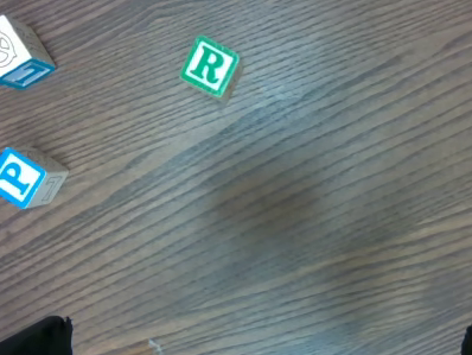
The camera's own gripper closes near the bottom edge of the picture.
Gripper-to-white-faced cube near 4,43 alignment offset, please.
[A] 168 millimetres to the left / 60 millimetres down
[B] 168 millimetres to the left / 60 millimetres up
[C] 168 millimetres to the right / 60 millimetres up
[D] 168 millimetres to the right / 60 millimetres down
[B] 168 millimetres to the left / 60 millimetres up
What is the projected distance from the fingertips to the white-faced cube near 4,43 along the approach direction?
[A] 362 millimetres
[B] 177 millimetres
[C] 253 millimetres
[B] 177 millimetres
